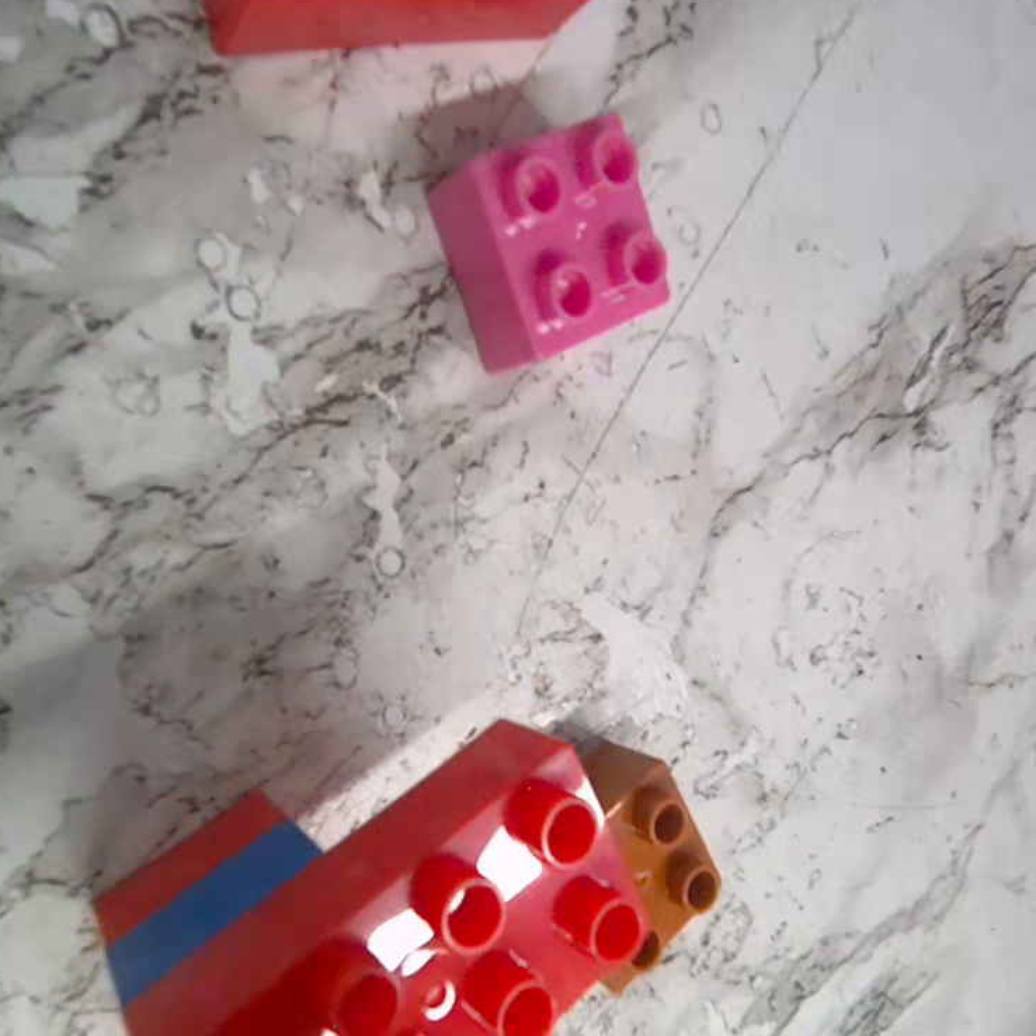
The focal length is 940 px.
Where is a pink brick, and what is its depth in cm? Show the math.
Position in the image: (543, 219)
Edge pixels: (455, 277), (646, 209)
Apparent span = sqrt((646 - 455)^2 + (277 - 209)^2) = 203 px
True span ≈ 3.5 cm
Distance from the camera = focal length * true span / apparent span = 940 * 3.5 / 203 = 16.2 cm
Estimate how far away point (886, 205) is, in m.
0.216
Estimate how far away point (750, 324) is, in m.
0.200
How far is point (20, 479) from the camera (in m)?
0.136
